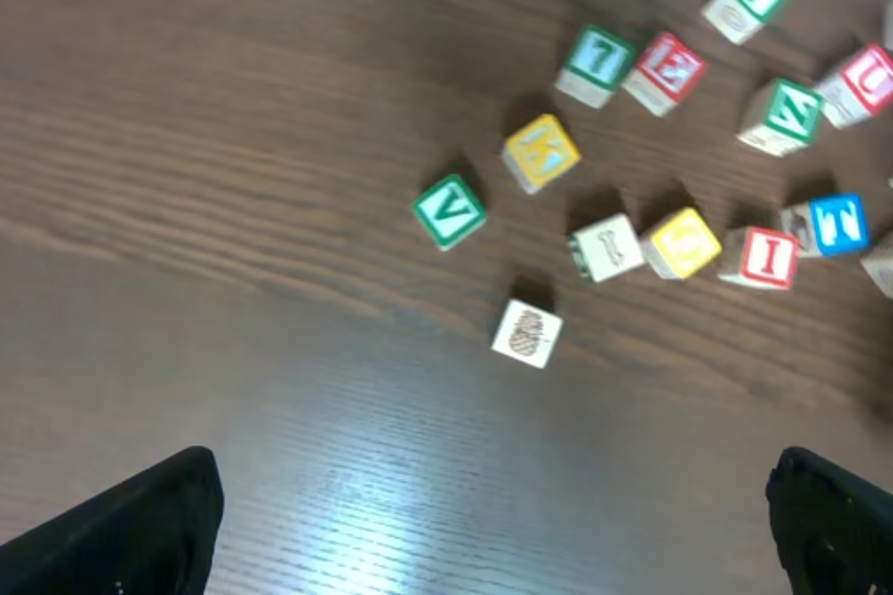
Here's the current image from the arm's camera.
the blue block at <837, 227> horizontal offset from tool tip (inches; use signs: + is left) = -7.8
forward distance from the fingertips along the gripper's axis to the blue block at <837, 227> (inches) = 9.1
